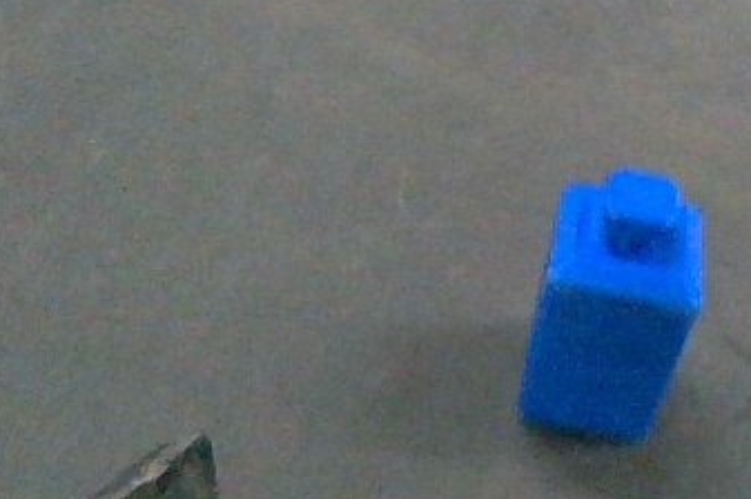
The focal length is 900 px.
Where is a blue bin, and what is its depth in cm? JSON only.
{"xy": [618, 297], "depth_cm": 26.6}
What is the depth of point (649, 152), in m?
0.443
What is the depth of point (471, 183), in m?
0.407
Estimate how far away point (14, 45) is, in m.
0.440
